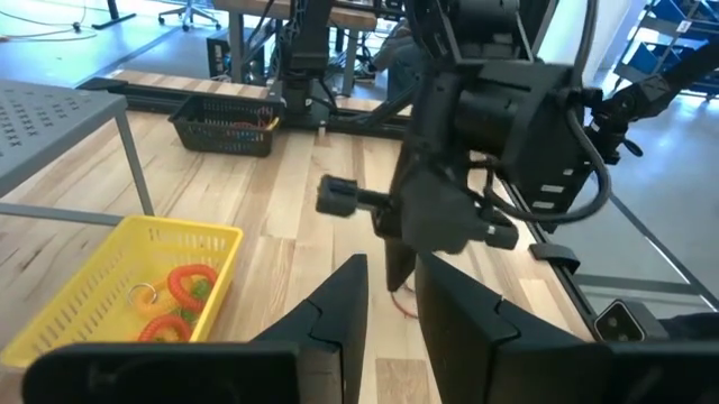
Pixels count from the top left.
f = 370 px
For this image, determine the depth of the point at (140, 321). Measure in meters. ~0.317 meters
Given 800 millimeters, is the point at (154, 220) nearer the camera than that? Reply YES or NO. YES
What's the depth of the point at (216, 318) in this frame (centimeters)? ~33.5 centimeters
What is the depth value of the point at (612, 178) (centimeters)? ~259.1 centimeters
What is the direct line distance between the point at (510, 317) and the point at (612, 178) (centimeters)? ~309.6 centimeters
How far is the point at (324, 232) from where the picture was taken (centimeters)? ~45.1 centimeters
